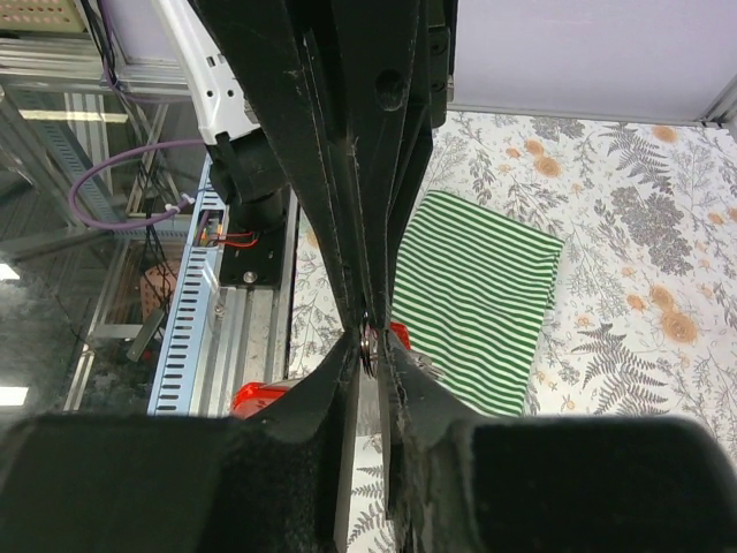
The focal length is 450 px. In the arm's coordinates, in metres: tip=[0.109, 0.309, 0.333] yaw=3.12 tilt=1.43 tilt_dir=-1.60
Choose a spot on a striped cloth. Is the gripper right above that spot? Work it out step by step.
Striped cloth: pixel (477, 271)
Spot straight below the gripper: (370, 337)
Error right in the picture ≈ 0.150 m
Error up in the picture ≈ 0.236 m
Picture right, in the arm's axes = (cos(yaw), sin(yaw)) = (cos(3.12), sin(3.12)) = (-1.000, 0.022)
Picture up, in the arm's axes = (-sin(yaw), cos(yaw)) = (-0.022, -1.000)
Move = error right × picture right + error up × picture up = 0.150 × (-1.000, 0.022) + 0.236 × (-0.022, -1.000) = (-0.155, -0.233) m
Goal = tip + move = (0.109, 0.309) + (-0.155, -0.233) = (-0.046, 0.076) m
Distance to move = √((-0.155)² + (-0.233)²) = 0.280 m
Lined up (within 0.02 m)? 0.280 ≥ 0.02, so no
